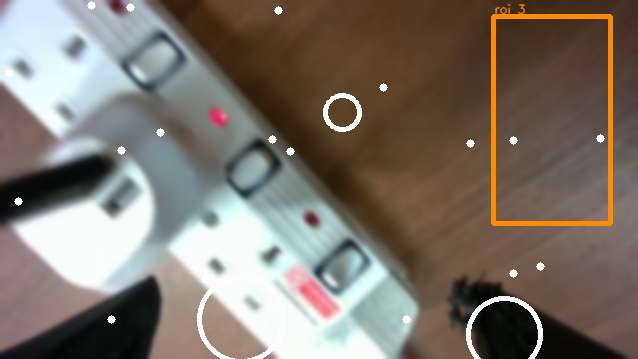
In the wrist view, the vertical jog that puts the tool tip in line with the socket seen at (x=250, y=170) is 0.022 metres up.
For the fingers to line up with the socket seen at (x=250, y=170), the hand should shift 0.025 metres to the left.
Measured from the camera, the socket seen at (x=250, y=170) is 0.126 metres away.
